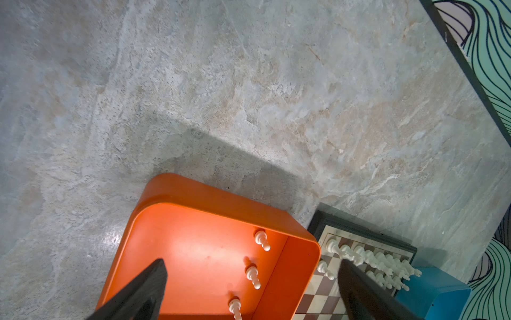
Along the tool axis, the orange tray at 194,224 sits beyond the tool tip by 8.5 cm.
Horizontally, the orange tray at 194,224 is offset from the gripper to the left.
In the wrist camera view, aligning the jaws with the white pawn at 252,270 takes a move of 0.3 cm to the right and 12.7 cm down.
The z-distance from the camera to the white pawn at 252,270 is 22.8 cm.
